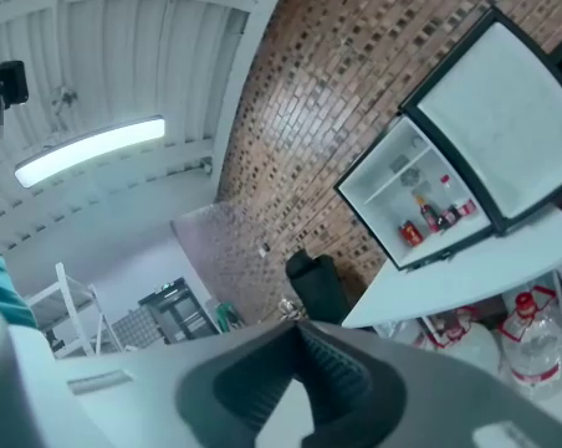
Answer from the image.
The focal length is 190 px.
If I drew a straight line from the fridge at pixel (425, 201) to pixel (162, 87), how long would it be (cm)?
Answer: Looks like 201.9 cm.
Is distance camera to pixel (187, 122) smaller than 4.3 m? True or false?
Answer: True
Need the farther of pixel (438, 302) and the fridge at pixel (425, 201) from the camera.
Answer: The fridge at pixel (425, 201) sits farther back.
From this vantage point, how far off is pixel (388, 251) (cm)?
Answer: Somewhere near 64.1 cm.
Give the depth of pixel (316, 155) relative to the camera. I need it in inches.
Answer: Somewhere near 43.9 in.
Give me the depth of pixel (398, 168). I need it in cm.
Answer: 67.0 cm.
